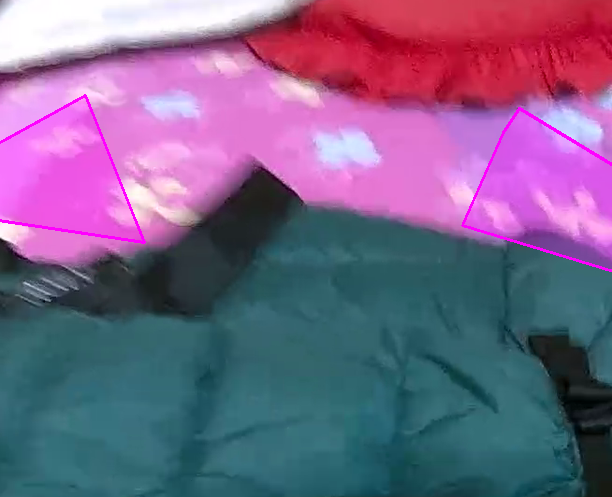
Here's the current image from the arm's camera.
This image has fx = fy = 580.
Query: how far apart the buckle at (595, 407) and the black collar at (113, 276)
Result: They're about 0.168 m apart.
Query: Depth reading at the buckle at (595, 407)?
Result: The camera is 0.132 m from the buckle at (595, 407).
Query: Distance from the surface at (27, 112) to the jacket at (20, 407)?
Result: They're about 0.352 m apart.
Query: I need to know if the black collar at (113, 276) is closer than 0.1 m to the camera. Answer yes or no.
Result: No
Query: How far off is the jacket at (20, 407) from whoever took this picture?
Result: Roughly 0.139 m from the viewpoint.
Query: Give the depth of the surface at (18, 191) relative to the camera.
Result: It's about 0.324 m away.
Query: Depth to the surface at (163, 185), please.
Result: It's roughly 0.306 m from the lens.
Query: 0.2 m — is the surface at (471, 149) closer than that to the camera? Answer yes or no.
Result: No
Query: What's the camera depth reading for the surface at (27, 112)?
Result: Roughly 0.418 m from the viewpoint.
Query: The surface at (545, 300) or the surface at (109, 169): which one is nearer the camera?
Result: the surface at (545, 300)
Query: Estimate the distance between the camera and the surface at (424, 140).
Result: 0.324 m.
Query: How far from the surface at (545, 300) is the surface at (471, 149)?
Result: Straight line: 0.161 m.
